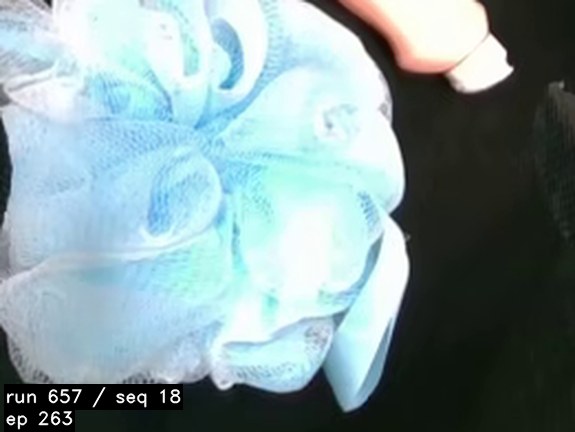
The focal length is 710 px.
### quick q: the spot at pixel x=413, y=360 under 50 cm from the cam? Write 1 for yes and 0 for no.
1

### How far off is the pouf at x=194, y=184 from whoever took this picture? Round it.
The depth is 18 cm.

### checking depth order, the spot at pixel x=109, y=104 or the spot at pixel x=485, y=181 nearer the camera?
It's the spot at pixel x=109, y=104.

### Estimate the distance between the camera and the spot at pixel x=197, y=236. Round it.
It's roughly 18 cm from the lens.

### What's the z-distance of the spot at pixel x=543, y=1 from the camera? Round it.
About 39 cm from the camera.

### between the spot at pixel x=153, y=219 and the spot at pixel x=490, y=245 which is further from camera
The spot at pixel x=490, y=245 is further away.

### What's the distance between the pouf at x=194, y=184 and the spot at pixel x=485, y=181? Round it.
~20 cm

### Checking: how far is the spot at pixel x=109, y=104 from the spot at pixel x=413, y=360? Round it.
I'd say 18 cm.

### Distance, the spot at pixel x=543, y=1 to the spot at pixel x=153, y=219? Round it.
Around 30 cm, point to point.

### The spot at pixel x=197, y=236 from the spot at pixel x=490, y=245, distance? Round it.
About 20 cm apart.

